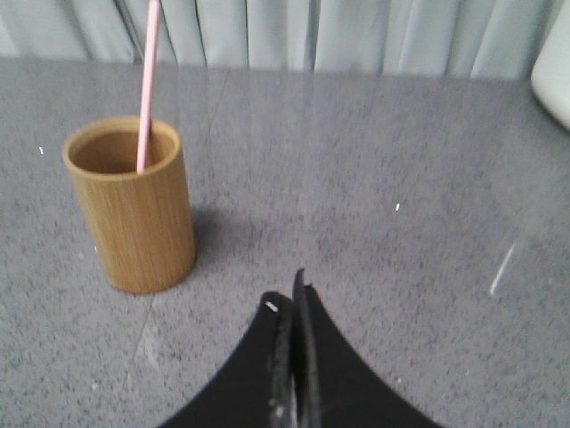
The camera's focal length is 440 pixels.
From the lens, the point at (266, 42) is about 703 mm away.
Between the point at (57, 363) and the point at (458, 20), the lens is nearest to the point at (57, 363).
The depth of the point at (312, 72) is 722 mm.
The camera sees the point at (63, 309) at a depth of 367 mm.
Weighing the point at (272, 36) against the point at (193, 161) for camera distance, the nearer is the point at (193, 161).
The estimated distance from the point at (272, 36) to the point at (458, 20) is 280 mm.
